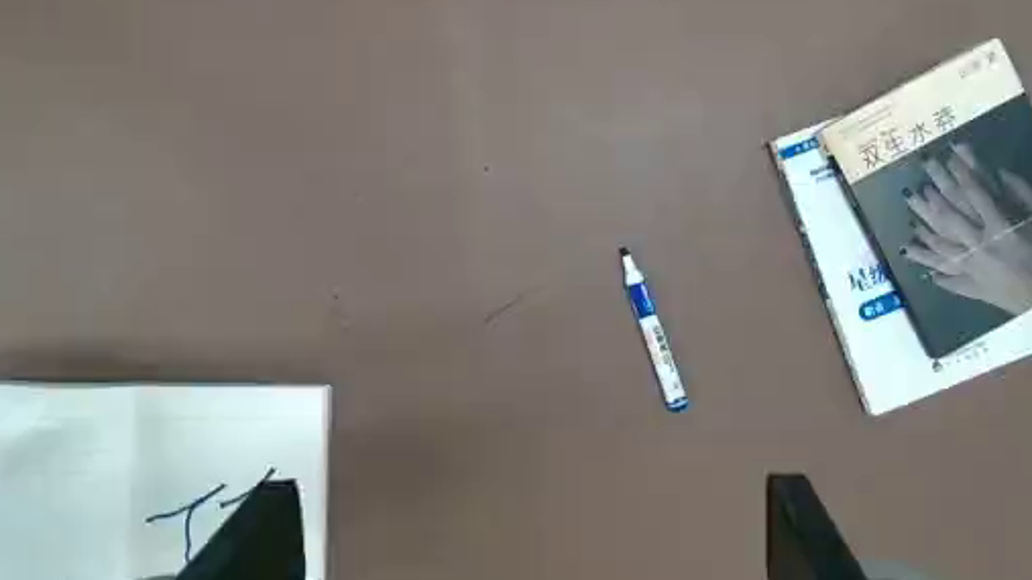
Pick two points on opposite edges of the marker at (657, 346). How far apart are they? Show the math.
Real span ≈ 13.7 cm
Edges: (623, 247), (680, 410)
Span in pixels = √((680 - 623)² + (410 - 247)²) = 173 px
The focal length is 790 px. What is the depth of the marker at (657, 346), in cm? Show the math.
Distance from the camera = focal length × real span / span in pixels = 790 × 13.7 / 173 = 62.6 cm
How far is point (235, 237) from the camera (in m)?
0.616
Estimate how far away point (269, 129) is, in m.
0.620
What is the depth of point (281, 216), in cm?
61.9
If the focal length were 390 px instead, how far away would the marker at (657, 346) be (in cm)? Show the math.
Distance from the camera = focal length × real span / span in pixels = 390 × 13.7 / 173 = 30.9 cm
